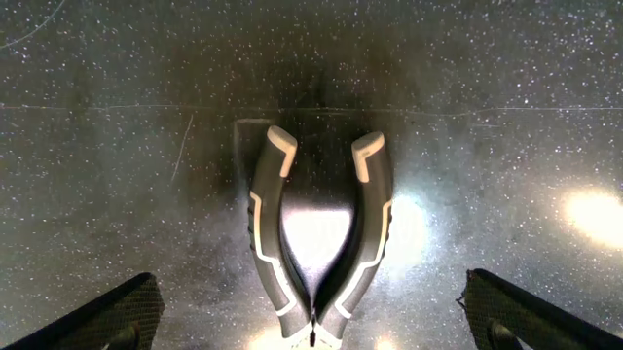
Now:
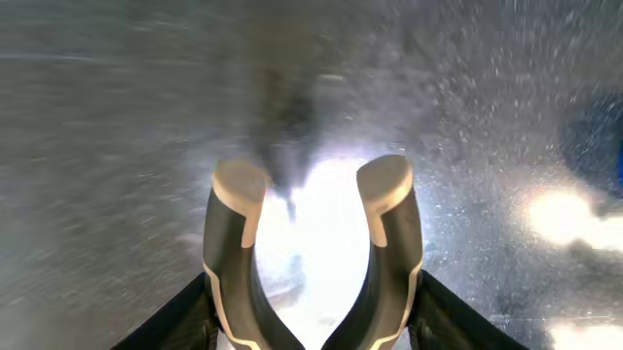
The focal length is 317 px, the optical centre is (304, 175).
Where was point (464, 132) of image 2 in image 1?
[476, 199]
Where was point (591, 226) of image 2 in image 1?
out of view
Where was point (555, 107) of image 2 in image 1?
[618, 160]
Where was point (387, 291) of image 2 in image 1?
on the gripper
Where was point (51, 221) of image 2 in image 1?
out of view
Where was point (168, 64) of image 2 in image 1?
[26, 113]
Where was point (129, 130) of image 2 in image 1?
out of view
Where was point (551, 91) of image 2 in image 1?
[613, 137]
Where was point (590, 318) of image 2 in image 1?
out of view
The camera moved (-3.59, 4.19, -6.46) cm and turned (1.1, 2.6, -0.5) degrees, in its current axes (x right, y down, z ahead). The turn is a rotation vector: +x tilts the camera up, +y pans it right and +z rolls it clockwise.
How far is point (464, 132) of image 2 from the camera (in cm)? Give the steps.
Match in image 1: (476, 199)
Lens distortion: small
With the camera's turn undone = (476, 199) rotated by (-1.1, -2.6, 0.5) degrees = (458, 206)
Parallax in y = 206 - 132 = 74 px
Pixels from centre = 206 - 175 = 31 px
Depth = (focal length * move down - pixels from centre * move ahead) / parallax = (317 * 4.19 - 31 * (-6.46)) / 74 = (1328.23 - (-200.26)) / 74 = 1528.49 / 74 = 20.7 cm
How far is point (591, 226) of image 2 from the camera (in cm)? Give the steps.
Match in image 1: out of view, so can't triangulate
Estimated depth: about 22.9 cm
